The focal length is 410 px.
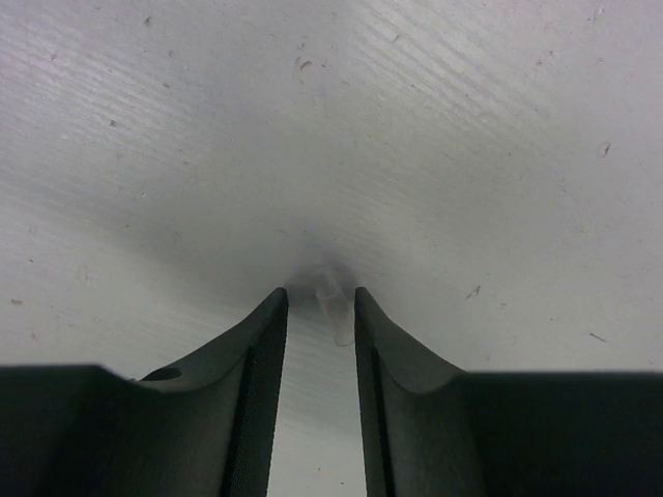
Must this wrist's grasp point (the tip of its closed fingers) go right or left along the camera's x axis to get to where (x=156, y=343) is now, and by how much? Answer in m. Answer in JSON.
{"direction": "left", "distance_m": 0.064}

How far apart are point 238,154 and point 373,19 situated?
0.184 feet

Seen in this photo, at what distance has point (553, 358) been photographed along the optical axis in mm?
172

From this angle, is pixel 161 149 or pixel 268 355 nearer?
pixel 268 355

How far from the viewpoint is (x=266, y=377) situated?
100 mm

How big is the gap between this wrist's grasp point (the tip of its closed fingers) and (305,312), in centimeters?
0.9

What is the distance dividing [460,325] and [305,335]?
6.2 cm

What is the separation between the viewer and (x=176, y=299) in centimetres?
15.1

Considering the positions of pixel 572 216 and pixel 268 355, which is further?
pixel 572 216

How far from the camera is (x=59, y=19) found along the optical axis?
0.109m

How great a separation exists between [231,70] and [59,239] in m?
0.084

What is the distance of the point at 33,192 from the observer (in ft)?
0.426

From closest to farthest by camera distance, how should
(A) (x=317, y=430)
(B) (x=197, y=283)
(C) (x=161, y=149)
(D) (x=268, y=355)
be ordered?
(D) (x=268, y=355), (C) (x=161, y=149), (B) (x=197, y=283), (A) (x=317, y=430)

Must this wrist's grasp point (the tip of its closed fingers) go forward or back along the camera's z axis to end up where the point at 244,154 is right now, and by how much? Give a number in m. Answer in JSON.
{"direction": "back", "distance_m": 0.020}

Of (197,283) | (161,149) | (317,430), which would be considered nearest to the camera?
(161,149)

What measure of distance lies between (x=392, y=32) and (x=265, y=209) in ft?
0.218

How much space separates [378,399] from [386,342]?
3.3 cm

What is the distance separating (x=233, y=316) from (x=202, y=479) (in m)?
0.096

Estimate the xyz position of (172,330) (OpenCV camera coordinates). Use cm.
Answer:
(-6.5, 3.1, 15.7)

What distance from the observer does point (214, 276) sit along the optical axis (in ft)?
0.482

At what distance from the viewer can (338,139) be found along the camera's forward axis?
0.127 meters

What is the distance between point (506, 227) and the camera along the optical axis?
143mm

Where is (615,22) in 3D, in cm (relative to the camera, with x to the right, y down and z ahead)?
(8.1, -6.7, 11.6)

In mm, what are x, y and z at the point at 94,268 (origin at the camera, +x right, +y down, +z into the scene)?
(-87, 6, 143)

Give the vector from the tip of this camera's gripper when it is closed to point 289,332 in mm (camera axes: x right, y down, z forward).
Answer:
(-11, 8, 12)

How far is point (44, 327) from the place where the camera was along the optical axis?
0.504 feet

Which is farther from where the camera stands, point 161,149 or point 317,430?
point 317,430
